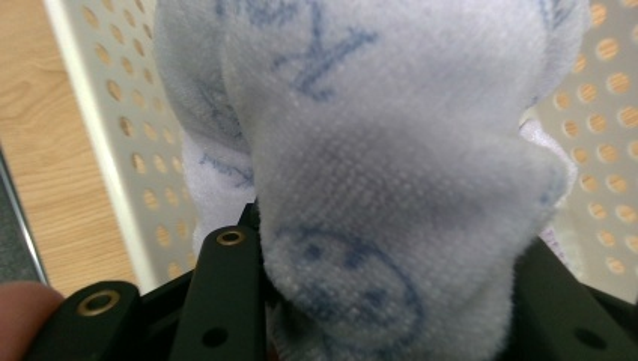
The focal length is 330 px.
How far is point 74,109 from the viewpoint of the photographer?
0.196 meters

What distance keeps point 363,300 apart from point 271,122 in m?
0.038

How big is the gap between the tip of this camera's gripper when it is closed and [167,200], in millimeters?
79

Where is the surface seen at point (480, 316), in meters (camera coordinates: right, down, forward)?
(0.030, 0.026, 0.061)

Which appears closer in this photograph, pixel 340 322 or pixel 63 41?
pixel 340 322

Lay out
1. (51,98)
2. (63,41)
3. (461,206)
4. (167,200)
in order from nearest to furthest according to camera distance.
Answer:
(461,206), (63,41), (167,200), (51,98)

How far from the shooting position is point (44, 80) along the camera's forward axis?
0.643ft

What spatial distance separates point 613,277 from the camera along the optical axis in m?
0.169

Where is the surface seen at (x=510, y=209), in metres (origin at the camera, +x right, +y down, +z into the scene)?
(0.034, 0.005, 0.058)

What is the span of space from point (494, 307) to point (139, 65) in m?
0.167

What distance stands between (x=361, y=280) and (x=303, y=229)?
0.049 feet

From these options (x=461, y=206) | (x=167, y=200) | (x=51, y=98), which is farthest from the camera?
(x=51, y=98)

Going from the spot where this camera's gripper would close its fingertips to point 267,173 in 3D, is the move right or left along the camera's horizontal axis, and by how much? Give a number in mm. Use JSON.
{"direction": "left", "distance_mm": 20}

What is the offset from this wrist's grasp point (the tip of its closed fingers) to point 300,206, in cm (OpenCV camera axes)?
(-1.3, -0.2, -4.9)

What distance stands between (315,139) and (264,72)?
0.016m

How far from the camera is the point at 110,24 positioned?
0.139m

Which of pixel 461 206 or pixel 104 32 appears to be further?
pixel 104 32

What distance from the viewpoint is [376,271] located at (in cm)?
6.1

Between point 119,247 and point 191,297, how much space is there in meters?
0.167

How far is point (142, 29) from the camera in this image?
0.546 feet

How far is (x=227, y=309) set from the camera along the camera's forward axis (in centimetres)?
5.9

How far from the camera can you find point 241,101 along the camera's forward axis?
0.067 m

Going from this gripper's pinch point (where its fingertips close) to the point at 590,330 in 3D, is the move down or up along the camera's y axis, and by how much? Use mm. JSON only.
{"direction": "down", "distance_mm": 18}

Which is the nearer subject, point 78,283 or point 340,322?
point 340,322

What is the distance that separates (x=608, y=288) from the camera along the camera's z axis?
173 millimetres

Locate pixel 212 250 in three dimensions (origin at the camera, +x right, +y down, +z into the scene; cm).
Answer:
(-2.5, 1.6, 7.6)

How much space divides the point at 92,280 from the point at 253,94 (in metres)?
0.199
